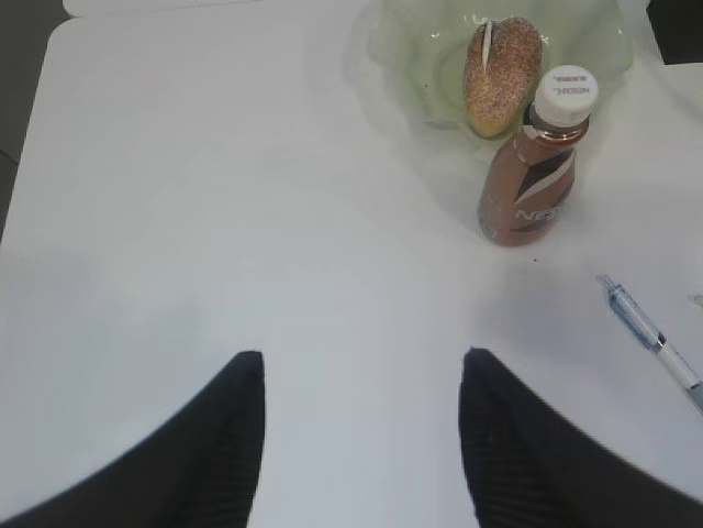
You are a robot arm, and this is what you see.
A grasp on the bottle requires a jaw opening of about 4.5 cm.
The estimated depth of the bottle from the camera is 34.7 cm.
